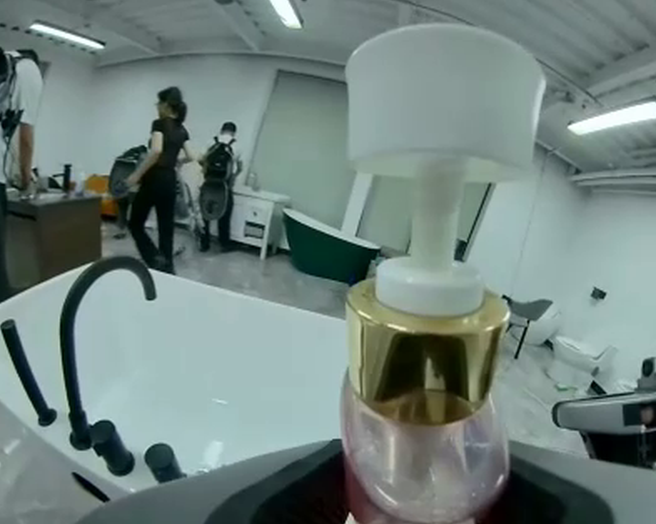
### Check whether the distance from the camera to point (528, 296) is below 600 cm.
yes

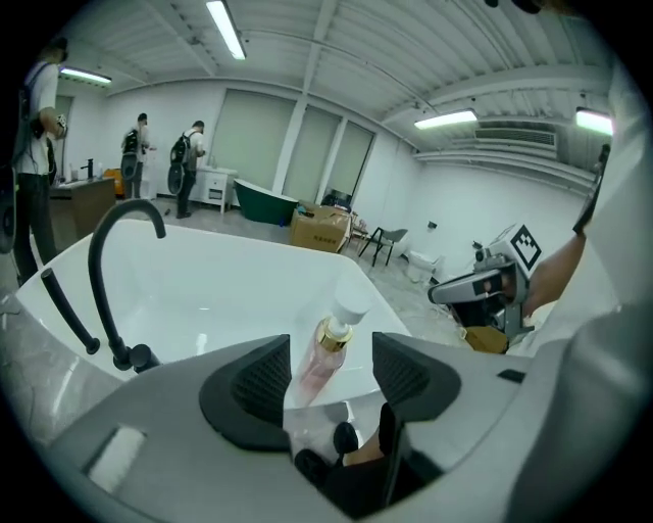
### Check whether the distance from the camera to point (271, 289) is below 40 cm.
no

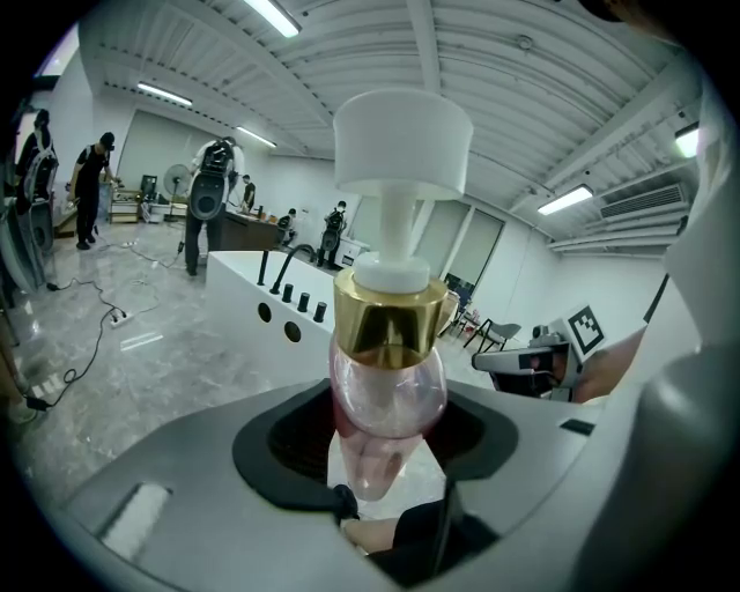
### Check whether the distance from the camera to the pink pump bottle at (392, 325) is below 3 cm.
no

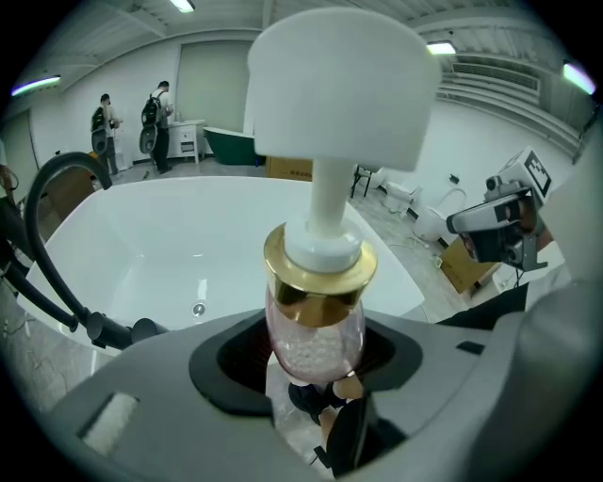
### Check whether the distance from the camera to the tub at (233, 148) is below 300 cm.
yes

